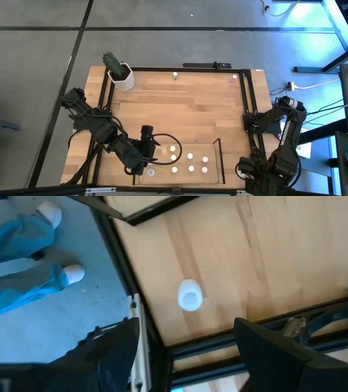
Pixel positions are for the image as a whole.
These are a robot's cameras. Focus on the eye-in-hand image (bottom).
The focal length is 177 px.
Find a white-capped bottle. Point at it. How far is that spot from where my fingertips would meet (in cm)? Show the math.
Where the fingertips would meet: pixel (190, 323), depth ≈ 10.9 cm
White-capped bottle: pixel (190, 296), depth ≈ 22.0 cm
Forward = object depth − fingertip depth = 22.0 − 10.9 = 11.1 cm
Right of the fingertips ≈ 1.1 cm
Down from the fingertips ≈ -1.5 cm
Straight-line distance = √(forward² + right² + down²) = √(11.1² + 1.1² + (-1.5)²) = 11.3 cm
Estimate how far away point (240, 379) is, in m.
0.313
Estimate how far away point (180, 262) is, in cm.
26.8
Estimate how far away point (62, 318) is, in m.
1.282
